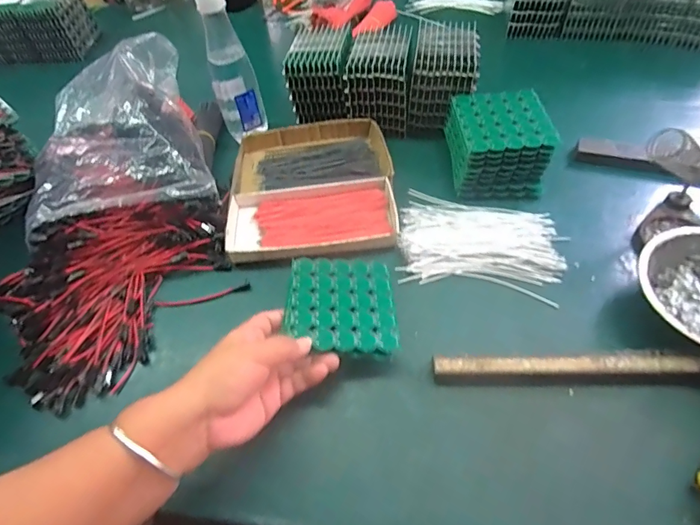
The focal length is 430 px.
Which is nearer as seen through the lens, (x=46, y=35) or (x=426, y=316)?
(x=426, y=316)

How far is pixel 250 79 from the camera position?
1.856ft

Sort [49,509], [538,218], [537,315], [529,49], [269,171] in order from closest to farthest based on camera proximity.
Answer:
[49,509], [537,315], [538,218], [269,171], [529,49]

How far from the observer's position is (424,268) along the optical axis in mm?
445

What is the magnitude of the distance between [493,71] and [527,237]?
0.33m

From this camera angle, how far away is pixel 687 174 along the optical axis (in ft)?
1.44

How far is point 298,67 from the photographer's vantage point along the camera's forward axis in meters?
0.56

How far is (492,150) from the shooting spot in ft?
1.53

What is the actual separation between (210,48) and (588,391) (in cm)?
53.4

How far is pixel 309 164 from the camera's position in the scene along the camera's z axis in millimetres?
546

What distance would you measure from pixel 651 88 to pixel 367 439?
60.1 centimetres

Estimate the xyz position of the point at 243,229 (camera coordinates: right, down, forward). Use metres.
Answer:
(-0.123, -0.038, 0.491)

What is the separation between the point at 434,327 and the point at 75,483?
0.30 m

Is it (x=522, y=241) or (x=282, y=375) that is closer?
(x=282, y=375)

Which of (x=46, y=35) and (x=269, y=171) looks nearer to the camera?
(x=269, y=171)

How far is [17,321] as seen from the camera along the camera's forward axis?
421 millimetres

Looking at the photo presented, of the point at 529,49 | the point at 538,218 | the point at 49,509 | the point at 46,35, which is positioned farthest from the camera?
the point at 46,35

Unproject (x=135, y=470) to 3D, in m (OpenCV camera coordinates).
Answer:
(-0.138, 0.133, 0.270)

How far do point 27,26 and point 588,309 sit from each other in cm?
104.1

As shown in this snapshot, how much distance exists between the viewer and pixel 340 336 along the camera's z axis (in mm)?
371

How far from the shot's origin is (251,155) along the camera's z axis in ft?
1.88

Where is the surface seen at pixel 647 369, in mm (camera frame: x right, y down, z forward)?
(236, 86, 357)

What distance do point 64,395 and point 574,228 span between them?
1.742 feet
